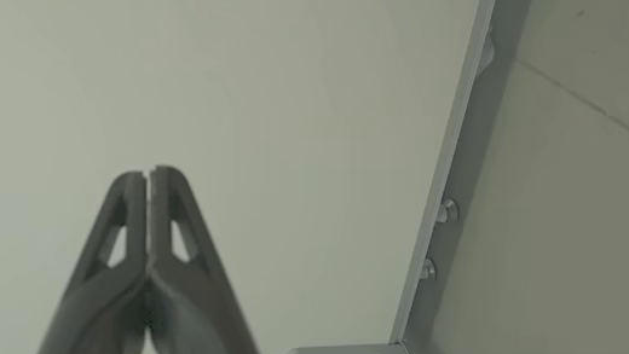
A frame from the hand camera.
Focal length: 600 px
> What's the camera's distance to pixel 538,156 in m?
0.835 meters
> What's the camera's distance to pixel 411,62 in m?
0.807 meters
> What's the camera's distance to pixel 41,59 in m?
0.652 meters
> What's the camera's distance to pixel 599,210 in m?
0.748 meters
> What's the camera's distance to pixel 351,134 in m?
0.833 meters
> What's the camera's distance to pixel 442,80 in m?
0.833 meters
